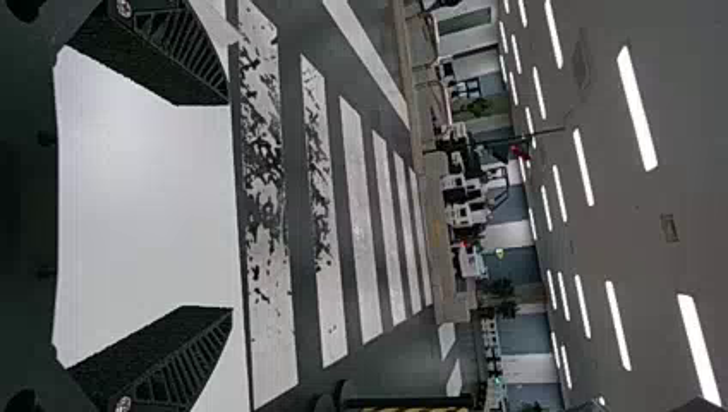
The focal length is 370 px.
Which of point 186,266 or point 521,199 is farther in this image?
point 521,199

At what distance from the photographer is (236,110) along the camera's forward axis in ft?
6.344

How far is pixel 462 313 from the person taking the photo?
6274 millimetres

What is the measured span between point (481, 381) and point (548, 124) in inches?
322.03

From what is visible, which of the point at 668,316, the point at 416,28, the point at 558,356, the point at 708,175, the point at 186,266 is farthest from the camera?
the point at 558,356

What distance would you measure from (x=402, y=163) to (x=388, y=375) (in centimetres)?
309.5

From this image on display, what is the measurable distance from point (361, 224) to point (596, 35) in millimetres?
3684

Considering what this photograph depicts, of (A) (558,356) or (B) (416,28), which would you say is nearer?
(B) (416,28)

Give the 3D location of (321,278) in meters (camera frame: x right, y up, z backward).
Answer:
(-0.329, -0.512, -2.561)

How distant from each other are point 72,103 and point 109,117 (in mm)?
42

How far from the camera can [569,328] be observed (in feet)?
30.713

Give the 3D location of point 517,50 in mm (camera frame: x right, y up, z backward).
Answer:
(4032, 4202, -10120)

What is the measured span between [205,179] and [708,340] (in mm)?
4054

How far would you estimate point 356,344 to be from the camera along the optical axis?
9.651 feet

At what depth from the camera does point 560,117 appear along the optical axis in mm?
6834

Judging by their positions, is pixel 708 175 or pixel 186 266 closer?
pixel 186 266

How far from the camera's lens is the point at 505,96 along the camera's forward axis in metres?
14.499

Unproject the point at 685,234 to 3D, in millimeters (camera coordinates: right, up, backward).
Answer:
(2652, -252, -3100)

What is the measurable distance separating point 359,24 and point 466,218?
5807 mm

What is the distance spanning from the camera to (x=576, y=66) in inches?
212.93

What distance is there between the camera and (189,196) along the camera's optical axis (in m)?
0.556

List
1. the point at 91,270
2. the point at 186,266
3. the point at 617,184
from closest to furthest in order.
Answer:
the point at 91,270, the point at 186,266, the point at 617,184

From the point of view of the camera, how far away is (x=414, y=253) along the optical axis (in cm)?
547.2
